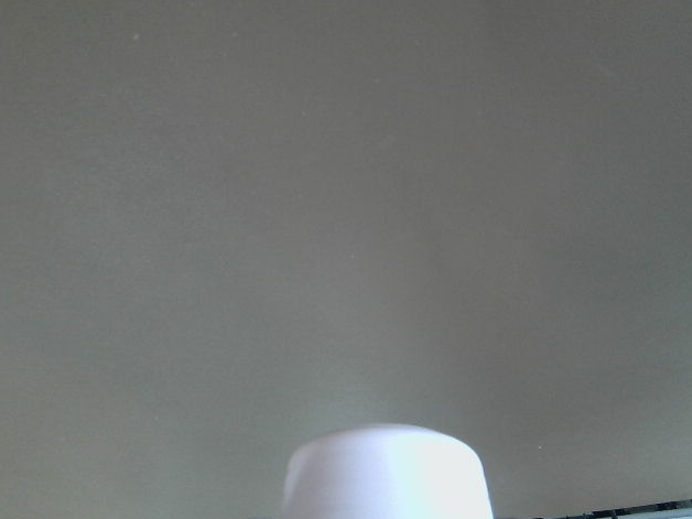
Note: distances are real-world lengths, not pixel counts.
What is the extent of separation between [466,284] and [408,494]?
7.82 inches

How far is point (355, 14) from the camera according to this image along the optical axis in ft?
0.54

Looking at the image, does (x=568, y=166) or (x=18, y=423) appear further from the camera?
(x=18, y=423)

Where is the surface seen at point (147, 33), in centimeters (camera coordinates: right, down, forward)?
(-6.4, -7.3, 16.5)

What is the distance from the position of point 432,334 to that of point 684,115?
179 millimetres

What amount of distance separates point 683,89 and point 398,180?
0.11m

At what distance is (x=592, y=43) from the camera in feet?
0.57

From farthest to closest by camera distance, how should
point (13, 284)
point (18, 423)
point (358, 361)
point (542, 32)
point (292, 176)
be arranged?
point (18, 423), point (358, 361), point (13, 284), point (292, 176), point (542, 32)

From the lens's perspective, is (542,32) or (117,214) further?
(117,214)

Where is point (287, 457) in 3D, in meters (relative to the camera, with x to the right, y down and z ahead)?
(-0.057, 0.192, 0.494)

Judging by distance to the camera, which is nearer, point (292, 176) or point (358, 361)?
point (292, 176)

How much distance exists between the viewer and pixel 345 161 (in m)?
0.21

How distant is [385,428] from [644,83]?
160 millimetres

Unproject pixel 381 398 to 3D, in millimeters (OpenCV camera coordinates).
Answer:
(28, 107, 395)

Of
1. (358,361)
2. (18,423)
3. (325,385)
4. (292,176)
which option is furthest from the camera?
(18,423)

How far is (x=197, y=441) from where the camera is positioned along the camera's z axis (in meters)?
0.45

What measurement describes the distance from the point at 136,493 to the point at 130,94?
0.53 metres

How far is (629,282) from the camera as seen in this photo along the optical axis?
0.28 m

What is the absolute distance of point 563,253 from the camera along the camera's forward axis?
26.3 centimetres

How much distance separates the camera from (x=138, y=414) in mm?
406

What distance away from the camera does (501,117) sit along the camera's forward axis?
0.642 ft

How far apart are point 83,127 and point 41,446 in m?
0.38

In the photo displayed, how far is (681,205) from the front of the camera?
23.8 cm
